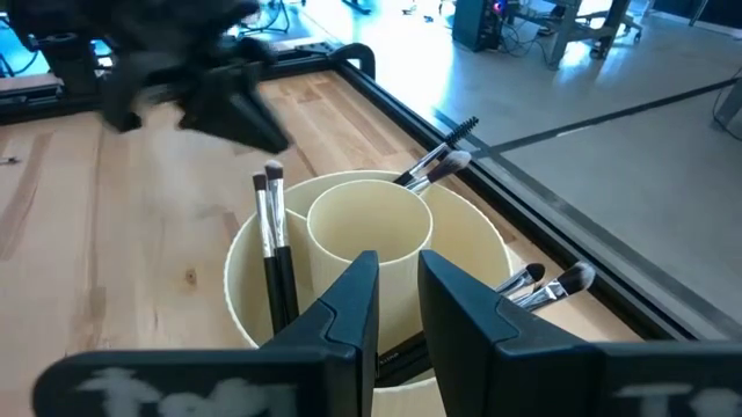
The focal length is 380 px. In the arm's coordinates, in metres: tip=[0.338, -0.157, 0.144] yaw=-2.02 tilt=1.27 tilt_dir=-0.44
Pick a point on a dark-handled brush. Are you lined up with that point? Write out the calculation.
Dark-handled brush: at (279, 311)
Where the gripper would land if lowered vertically: (397, 389)
Gap right in the image ≈ -0.058 m
Gap up in the image ≈ 0.044 m
Image right, in the arm's axes = (cos(yaw), sin(yaw)) = (cos(-2.02), sin(-2.02)) = (-0.434, -0.901)
Image up, in the arm's axes = (-sin(yaw), cos(yaw)) = (0.901, -0.434)
Move = gap right × image right + gap up × image up = -0.058 × (-0.434, -0.901) + 0.044 × (0.901, -0.434) = (0.065, 0.033) m
Goal = tip + move = (0.338, -0.157) + (0.065, 0.033) = (0.403, -0.124) m
Distance to move = √(0.065² + 0.033²) = 0.073 m
Lined up (within 0.02 m)? 0.073 ≥ 0.02, so no
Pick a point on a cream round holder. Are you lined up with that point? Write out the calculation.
Cream round holder: at (465, 236)
Where the gripper would land if lowered vertically: (397, 389)
Gap right in the image ≈ 0.047 m
Gap up in the image ≈ 0.096 m
Image right, in the arm's axes = (cos(yaw), sin(yaw)) = (cos(-2.02), sin(-2.02)) = (-0.434, -0.901)
Image up, in the arm's axes = (-sin(yaw), cos(yaw)) = (0.901, -0.434)
Move = gap right × image right + gap up × image up = 0.047 × (-0.434, -0.901) + 0.096 × (0.901, -0.434) = (0.066, -0.084) m
Goal = tip + move = (0.338, -0.157) + (0.066, -0.084) = (0.404, -0.241) m
Distance to move = √(0.066² + (-0.084)²) = 0.107 m
Lined up (within 0.02 m)? 0.107 ≥ 0.02, so no
